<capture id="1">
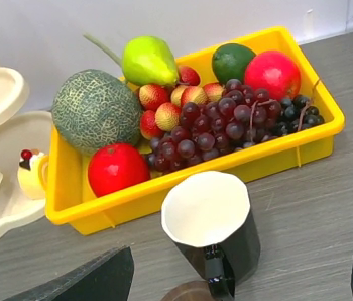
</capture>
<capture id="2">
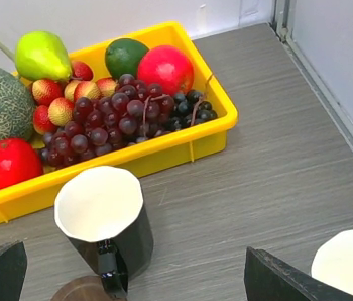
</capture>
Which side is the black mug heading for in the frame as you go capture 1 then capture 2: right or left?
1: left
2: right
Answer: 1
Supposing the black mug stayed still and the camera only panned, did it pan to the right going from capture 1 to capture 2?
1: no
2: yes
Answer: 2
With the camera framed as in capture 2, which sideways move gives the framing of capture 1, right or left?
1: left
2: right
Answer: 1
